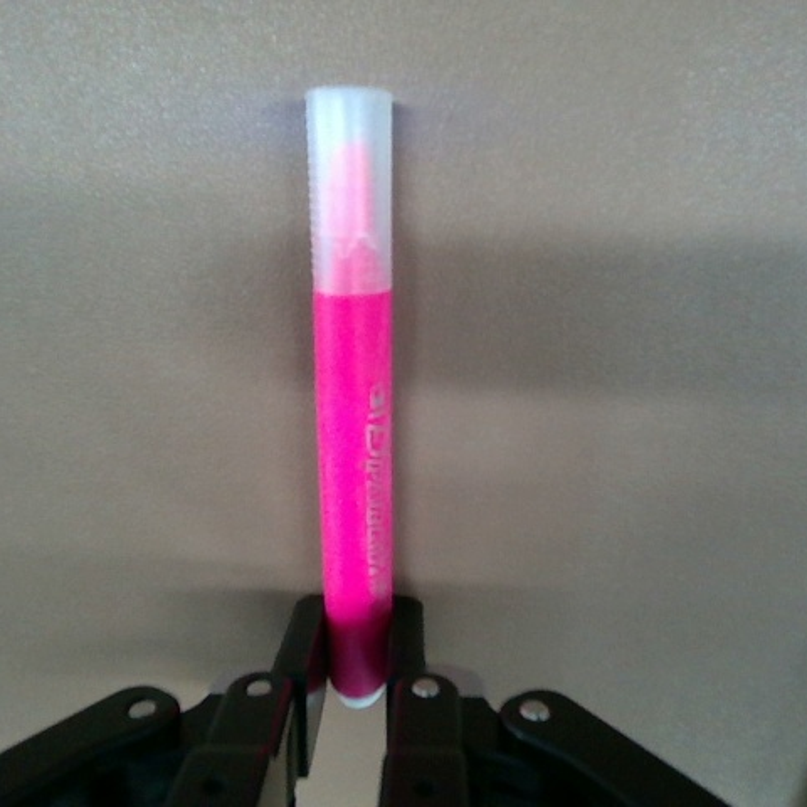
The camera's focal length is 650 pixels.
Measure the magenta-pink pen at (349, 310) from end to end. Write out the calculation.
True span ≈ 12.9 cm
Edge pixels: (348, 88), (351, 705)
Span in pixels = √((351 − 348)² + (705 − 88)²) = 617 px
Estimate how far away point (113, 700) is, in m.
0.113
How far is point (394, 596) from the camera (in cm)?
15.5
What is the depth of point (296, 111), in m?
0.122
